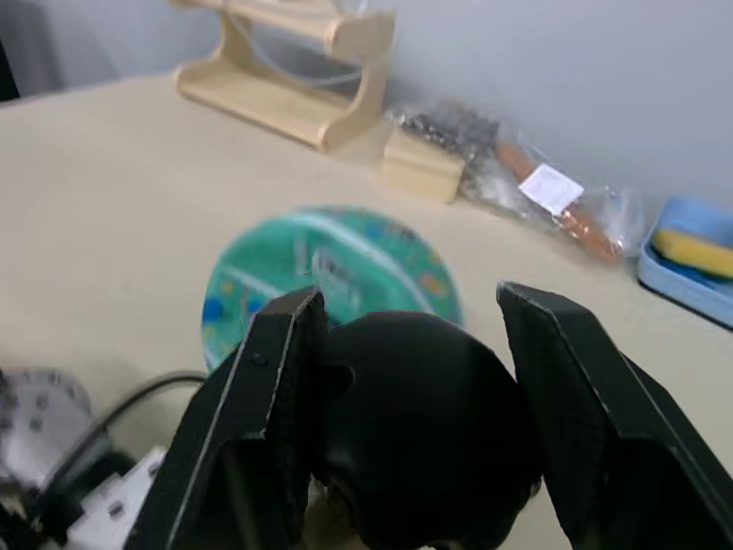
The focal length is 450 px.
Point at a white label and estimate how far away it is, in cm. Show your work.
Location: (548, 186)
Edges: (531, 175), (571, 203)
Size in the image = sqrt((571 - 531)^2 + (203 - 175)^2) = 49 px
Physical size ≈ 5.9 cm
Distance = focal length * physical size / size in the image = 450 * 5.9 / 49 = 54.2 cm
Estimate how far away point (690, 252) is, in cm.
51.2
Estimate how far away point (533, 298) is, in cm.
7.9
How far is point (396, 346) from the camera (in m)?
0.081
